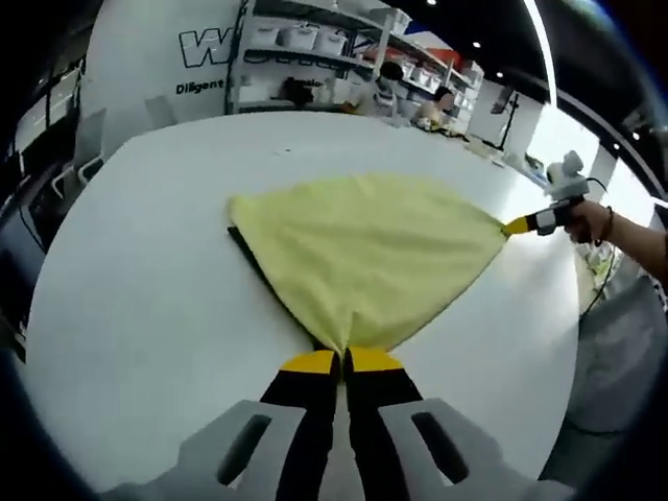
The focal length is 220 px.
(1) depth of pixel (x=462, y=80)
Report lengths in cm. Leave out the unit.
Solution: 261.9
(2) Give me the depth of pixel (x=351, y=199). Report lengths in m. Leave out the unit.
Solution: 0.252
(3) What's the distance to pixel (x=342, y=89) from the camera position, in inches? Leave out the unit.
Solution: 72.7
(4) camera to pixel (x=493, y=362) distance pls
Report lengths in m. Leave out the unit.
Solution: 0.132
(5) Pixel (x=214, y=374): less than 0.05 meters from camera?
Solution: No.
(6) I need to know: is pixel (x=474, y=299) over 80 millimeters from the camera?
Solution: Yes.
